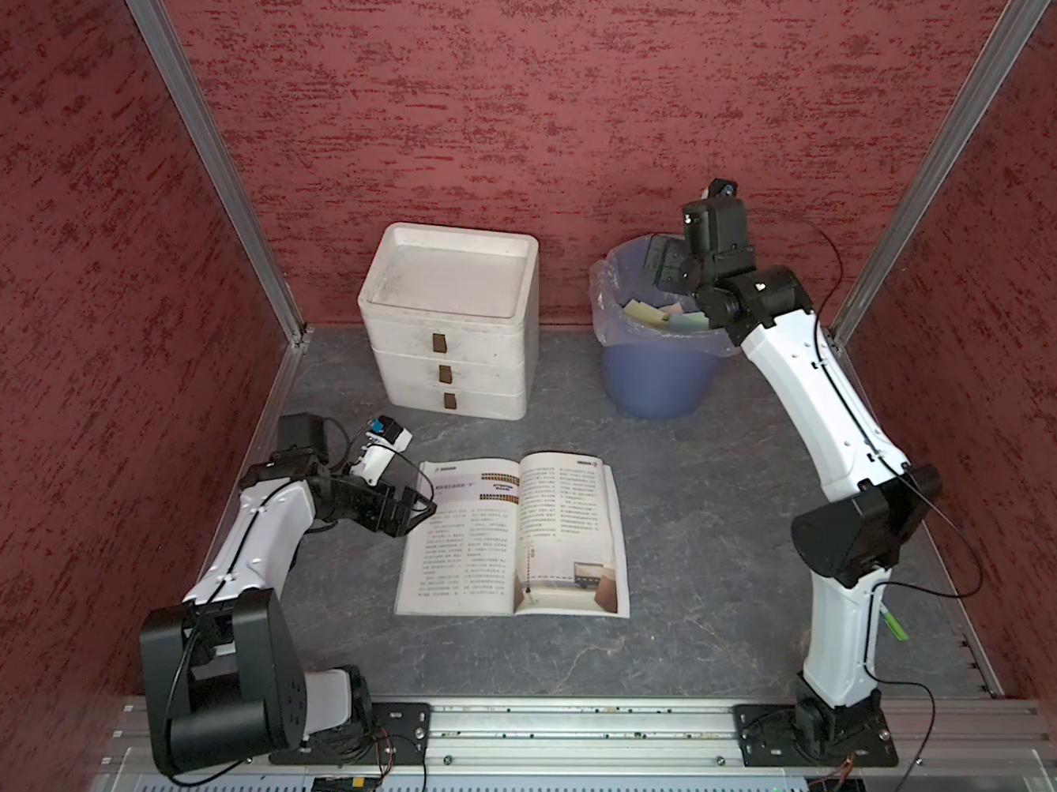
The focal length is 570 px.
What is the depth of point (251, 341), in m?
1.096
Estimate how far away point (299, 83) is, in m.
0.872
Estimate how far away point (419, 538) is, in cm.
92.6
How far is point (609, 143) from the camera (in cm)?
94.1
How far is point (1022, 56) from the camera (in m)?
0.815
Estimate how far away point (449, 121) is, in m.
0.915
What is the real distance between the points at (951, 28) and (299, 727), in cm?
115.9
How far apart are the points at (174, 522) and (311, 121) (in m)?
0.661
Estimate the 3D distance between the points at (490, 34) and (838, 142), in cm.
58.6
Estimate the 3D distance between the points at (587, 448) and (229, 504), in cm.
64.6
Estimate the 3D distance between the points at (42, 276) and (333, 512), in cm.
41.9
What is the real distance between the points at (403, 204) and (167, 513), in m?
0.629
